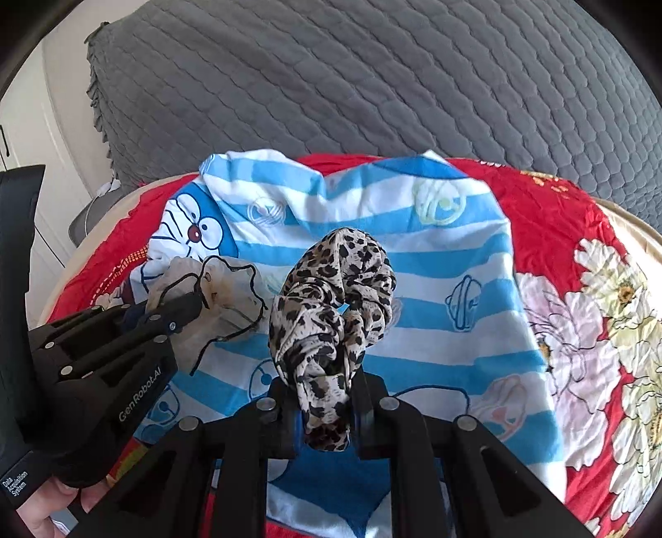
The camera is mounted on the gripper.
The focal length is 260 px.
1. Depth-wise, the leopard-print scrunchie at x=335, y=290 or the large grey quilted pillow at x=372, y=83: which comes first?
The leopard-print scrunchie
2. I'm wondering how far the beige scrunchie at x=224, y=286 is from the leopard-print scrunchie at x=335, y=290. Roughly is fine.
10 cm
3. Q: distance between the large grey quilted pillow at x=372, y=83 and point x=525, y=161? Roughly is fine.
31 cm
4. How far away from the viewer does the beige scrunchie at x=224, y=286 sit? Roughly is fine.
17 cm
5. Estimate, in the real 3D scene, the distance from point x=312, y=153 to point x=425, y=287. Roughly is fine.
36 cm
